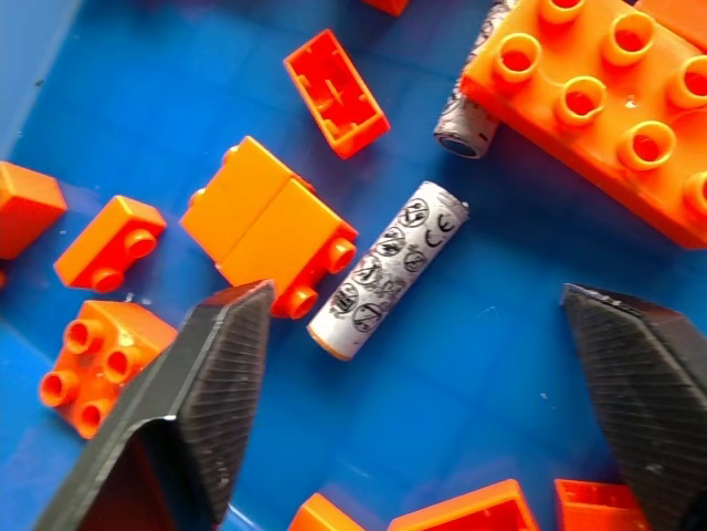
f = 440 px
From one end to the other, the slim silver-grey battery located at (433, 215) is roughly 5 centimeters.
